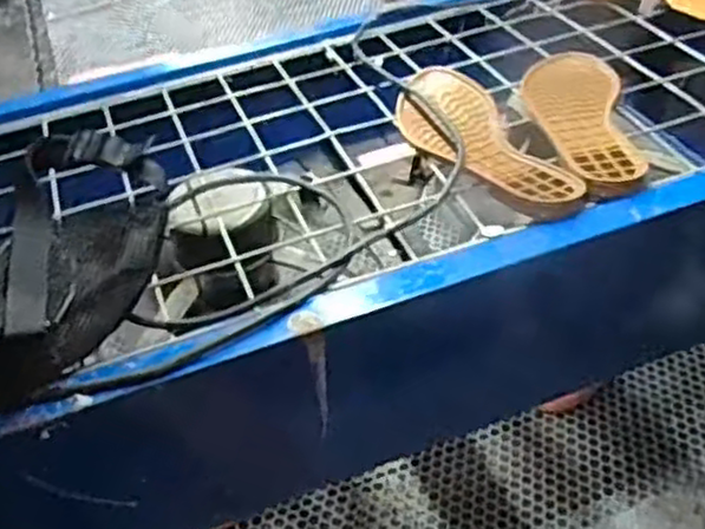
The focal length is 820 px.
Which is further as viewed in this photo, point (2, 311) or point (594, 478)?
point (594, 478)

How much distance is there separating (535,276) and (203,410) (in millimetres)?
502

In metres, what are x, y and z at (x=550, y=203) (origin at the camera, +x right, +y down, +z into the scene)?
(0.161, -0.049, 0.664)

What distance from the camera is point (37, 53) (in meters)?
2.13

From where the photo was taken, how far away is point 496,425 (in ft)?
3.37

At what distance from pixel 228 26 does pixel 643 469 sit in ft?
5.67

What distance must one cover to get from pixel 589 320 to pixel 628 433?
0.15m

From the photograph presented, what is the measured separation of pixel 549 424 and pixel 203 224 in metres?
0.52

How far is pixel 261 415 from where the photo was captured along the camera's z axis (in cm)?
75.0

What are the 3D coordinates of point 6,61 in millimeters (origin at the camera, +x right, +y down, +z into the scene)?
(-1089, -638, 2586)

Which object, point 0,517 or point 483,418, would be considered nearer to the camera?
point 0,517

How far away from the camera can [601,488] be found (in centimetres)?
94.3

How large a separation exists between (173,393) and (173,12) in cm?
192.6

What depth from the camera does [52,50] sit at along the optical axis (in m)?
2.18

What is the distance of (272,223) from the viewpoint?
0.82 meters

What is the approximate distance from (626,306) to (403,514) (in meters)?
0.38

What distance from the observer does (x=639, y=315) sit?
1023mm

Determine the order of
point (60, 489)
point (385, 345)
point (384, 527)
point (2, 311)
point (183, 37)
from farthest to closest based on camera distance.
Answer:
1. point (183, 37)
2. point (385, 345)
3. point (384, 527)
4. point (60, 489)
5. point (2, 311)

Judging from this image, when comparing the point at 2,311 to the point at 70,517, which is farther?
the point at 70,517

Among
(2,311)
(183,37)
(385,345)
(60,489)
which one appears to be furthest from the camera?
(183,37)

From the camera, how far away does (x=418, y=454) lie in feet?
3.27

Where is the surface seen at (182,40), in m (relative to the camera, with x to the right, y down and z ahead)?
(-0.466, -0.613, 2.248)

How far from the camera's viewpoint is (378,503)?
0.95m
